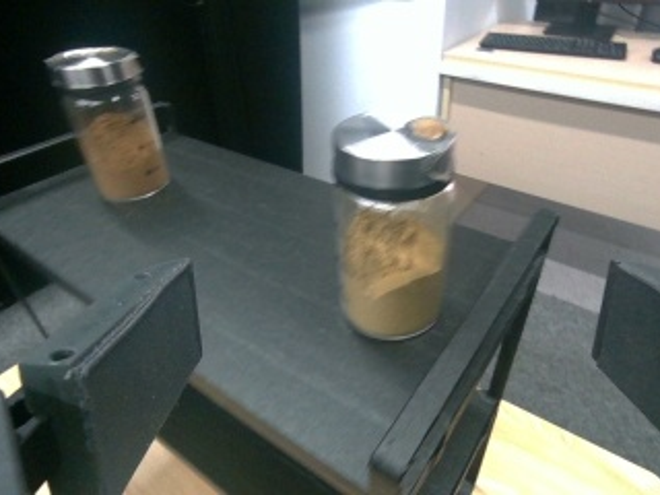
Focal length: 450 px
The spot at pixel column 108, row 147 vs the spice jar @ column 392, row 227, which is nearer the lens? spice jar @ column 392, row 227
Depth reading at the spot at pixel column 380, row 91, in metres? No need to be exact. 1.7
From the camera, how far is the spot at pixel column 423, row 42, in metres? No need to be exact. 1.6
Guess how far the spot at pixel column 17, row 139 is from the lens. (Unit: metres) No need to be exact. 1.0
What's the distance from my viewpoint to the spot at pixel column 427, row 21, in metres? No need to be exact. 1.5
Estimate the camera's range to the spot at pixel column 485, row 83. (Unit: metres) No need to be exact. 1.5
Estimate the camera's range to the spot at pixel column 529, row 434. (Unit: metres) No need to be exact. 0.6
